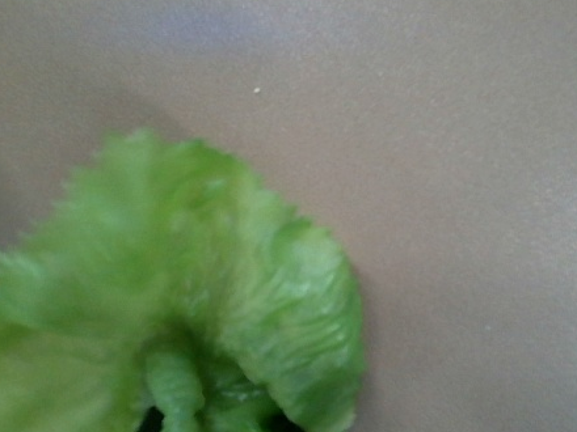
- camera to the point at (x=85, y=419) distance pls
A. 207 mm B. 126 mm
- B.
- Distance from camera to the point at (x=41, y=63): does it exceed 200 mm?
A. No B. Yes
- A.
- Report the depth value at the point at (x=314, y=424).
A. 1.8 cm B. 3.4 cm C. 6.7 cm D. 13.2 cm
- D.
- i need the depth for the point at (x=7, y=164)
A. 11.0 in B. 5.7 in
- B.
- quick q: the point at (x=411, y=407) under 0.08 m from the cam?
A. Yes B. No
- B.
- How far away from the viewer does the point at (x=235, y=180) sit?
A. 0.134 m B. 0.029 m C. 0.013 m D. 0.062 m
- A.
